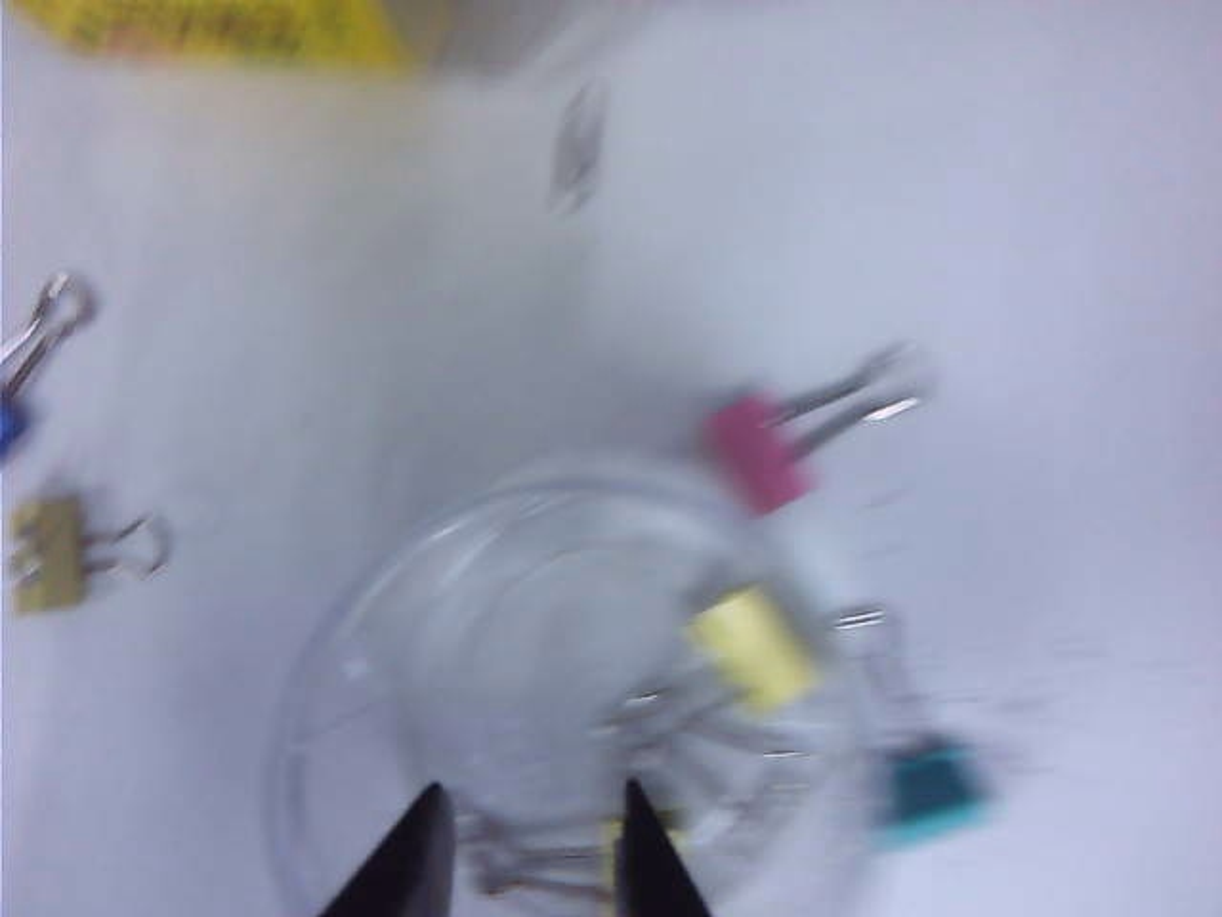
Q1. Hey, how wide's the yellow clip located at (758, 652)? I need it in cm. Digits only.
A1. 2.0

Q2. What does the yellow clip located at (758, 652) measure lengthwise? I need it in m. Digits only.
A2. 0.028

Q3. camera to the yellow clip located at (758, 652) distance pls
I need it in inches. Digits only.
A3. 7.6

